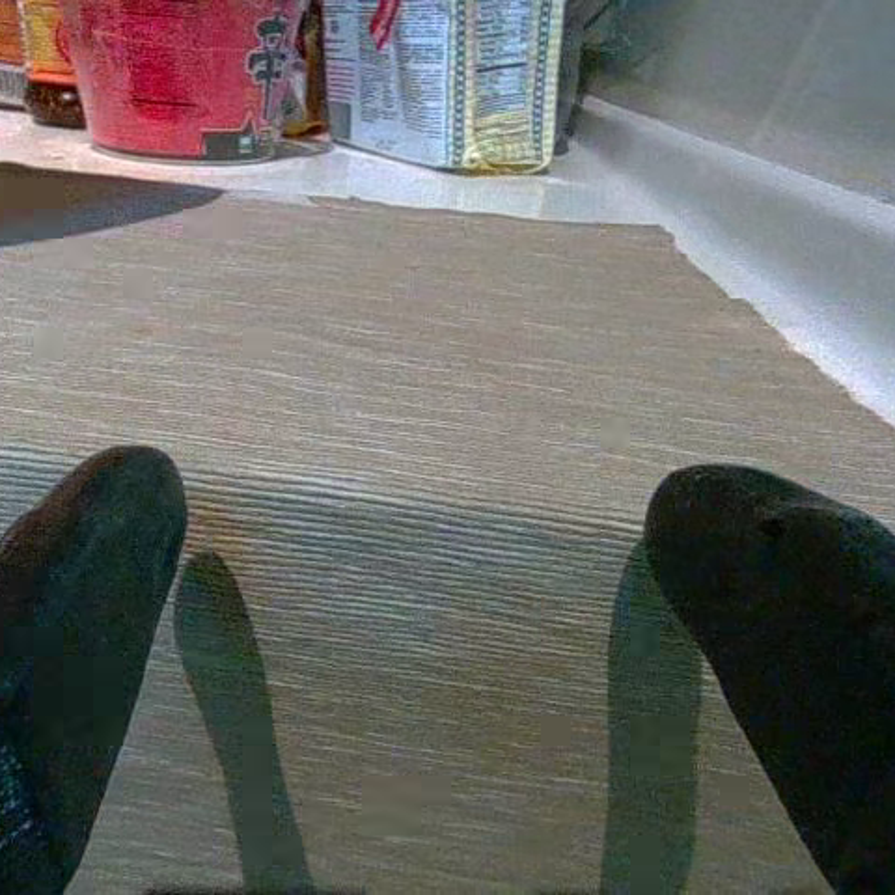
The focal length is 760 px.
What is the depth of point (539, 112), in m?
0.429
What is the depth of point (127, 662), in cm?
7.9
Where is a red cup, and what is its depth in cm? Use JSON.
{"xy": [181, 79], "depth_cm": 36.4}
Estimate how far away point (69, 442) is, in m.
0.123
